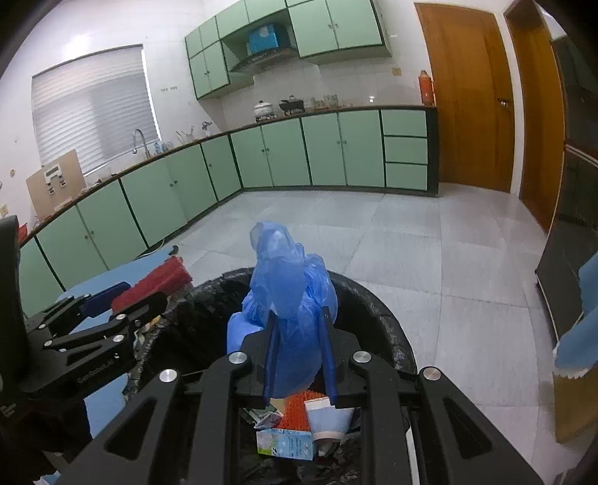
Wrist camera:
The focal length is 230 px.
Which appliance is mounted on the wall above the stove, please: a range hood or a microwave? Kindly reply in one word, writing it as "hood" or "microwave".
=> hood
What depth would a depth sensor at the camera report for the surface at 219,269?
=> 1.39 metres.
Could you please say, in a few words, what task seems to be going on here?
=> Putting trash in a bin
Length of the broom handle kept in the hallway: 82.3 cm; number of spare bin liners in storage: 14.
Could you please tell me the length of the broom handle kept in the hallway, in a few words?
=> 82.3 cm
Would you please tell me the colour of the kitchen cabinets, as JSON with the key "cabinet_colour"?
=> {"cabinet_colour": "green"}
